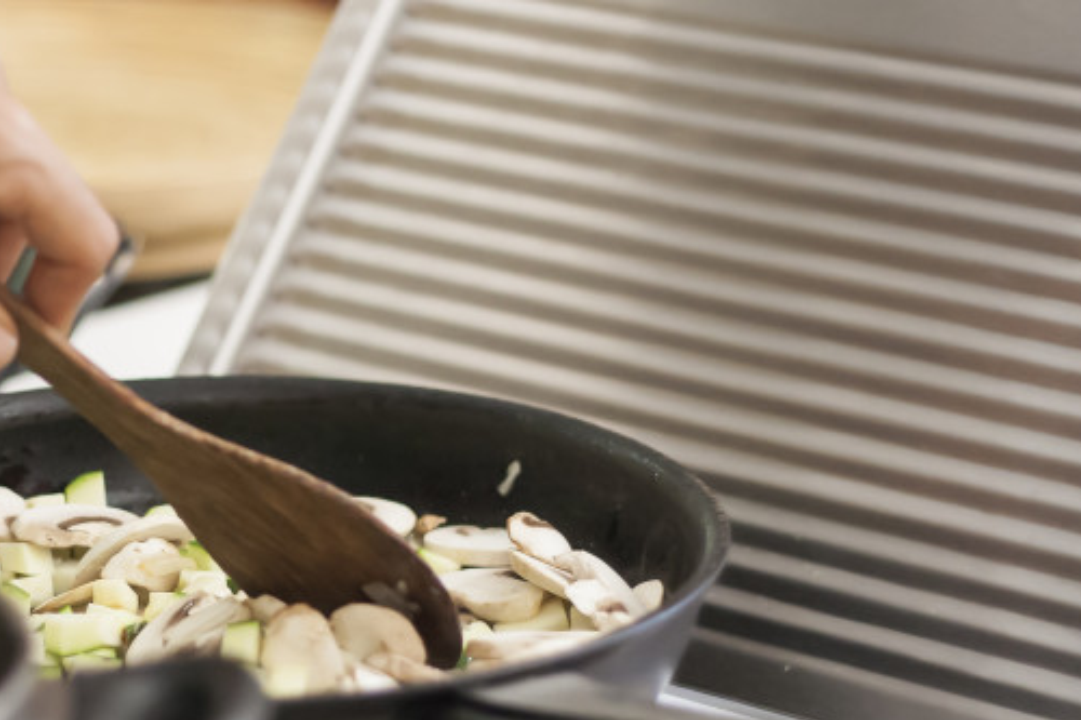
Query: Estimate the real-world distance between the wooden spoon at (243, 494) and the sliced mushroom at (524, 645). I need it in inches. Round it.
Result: I get 3 in.
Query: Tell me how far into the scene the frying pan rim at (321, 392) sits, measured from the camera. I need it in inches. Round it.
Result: Looks like 31 in.
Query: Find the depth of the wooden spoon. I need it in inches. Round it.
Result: Somewhere near 27 in.
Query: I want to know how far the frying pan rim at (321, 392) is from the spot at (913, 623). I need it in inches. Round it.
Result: roughly 7 in
